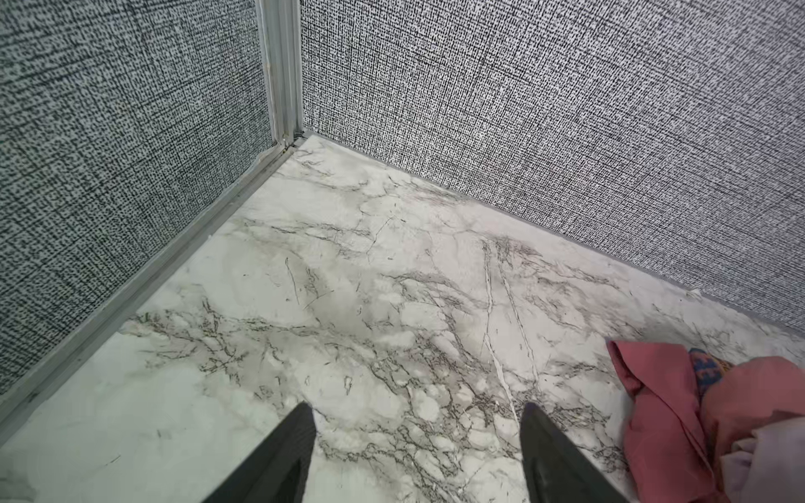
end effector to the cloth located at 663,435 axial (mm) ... 131
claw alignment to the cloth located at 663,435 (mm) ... right by 277 / down by 215
